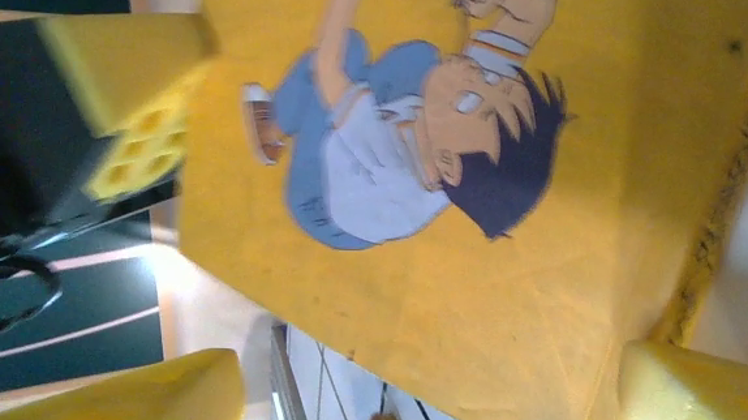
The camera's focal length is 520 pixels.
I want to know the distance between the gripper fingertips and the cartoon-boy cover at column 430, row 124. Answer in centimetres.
5.3
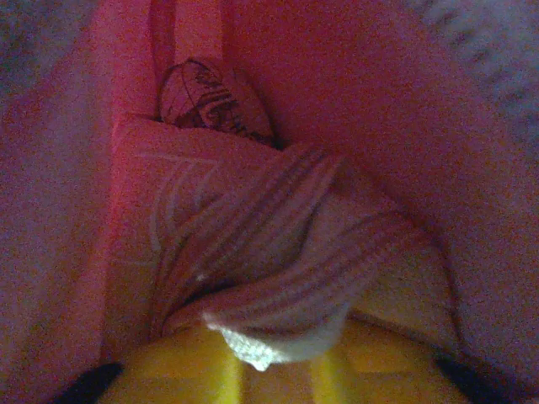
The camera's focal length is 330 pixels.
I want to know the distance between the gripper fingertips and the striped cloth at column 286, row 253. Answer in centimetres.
2.5
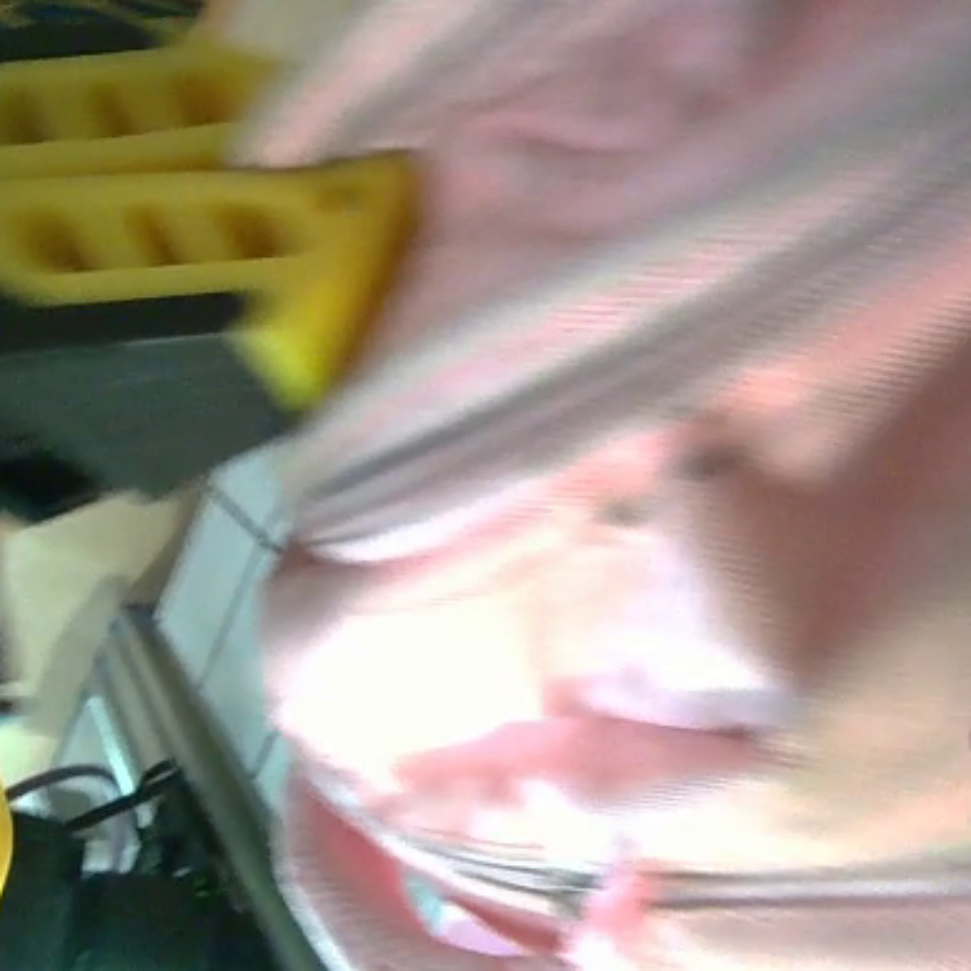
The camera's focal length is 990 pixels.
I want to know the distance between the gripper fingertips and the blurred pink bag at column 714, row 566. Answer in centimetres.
3.4
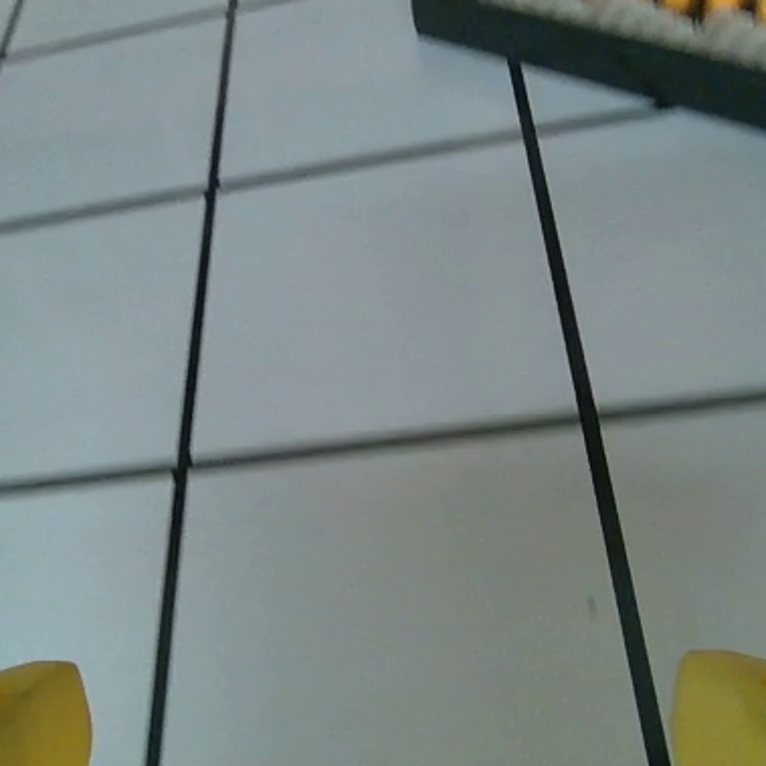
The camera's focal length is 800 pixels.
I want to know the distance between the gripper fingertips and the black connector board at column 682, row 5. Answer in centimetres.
22.4
